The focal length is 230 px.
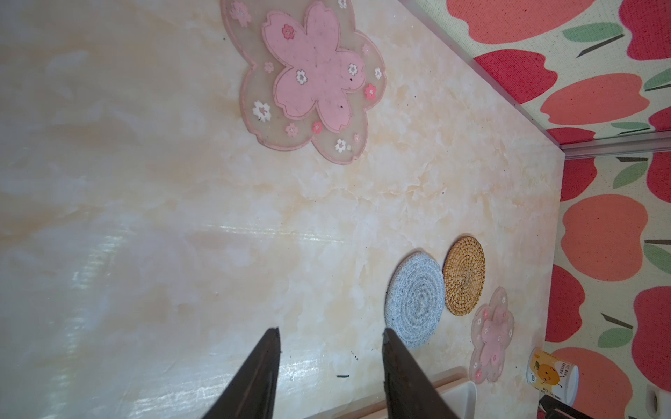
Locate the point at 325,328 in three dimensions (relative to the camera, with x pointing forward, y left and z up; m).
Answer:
(0.219, 0.005, -0.108)

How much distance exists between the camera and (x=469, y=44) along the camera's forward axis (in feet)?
1.15

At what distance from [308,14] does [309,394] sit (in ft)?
1.02

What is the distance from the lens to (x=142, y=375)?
5.83 inches

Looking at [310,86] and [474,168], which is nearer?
[310,86]

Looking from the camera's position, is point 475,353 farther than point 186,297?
Yes

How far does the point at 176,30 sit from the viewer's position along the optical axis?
150 mm

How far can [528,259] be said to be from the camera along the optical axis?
0.48m

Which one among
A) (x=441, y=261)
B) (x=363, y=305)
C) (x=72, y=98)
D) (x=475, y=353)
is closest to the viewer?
(x=72, y=98)

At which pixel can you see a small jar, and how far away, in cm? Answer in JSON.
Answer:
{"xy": [551, 374], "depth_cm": 46.9}

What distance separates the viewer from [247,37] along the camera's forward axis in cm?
17.1

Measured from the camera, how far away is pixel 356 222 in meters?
0.23

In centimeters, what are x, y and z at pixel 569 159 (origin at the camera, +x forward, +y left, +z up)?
(61.4, -62.9, 11.2)

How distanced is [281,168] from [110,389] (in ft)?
0.55

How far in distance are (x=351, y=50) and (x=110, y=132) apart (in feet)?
0.64

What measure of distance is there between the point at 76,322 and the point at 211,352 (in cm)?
7.8

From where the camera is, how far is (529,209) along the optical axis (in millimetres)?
469

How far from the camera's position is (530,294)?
1.614ft
